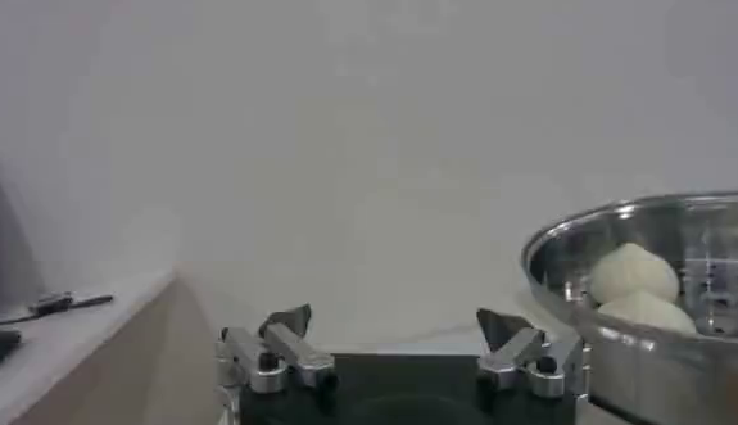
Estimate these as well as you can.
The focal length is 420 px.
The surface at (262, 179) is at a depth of six hundred fifty-six millimetres.
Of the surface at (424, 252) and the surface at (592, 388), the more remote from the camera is the surface at (424, 252).
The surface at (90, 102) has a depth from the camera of six hundred thirty millimetres.
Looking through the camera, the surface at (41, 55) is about six hundred sixteen millimetres away.
